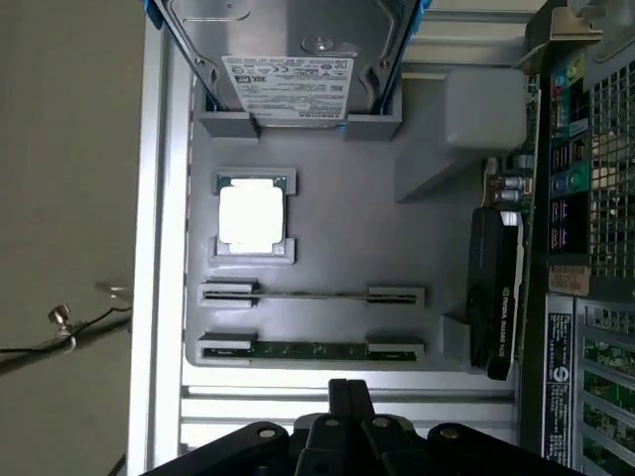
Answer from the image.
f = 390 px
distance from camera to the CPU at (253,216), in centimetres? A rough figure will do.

26 cm

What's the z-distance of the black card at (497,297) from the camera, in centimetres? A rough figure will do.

20 cm

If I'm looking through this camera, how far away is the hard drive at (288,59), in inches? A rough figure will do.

7 in

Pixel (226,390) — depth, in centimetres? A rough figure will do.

28 cm

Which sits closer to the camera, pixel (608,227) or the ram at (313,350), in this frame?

pixel (608,227)

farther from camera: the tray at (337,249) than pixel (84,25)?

no

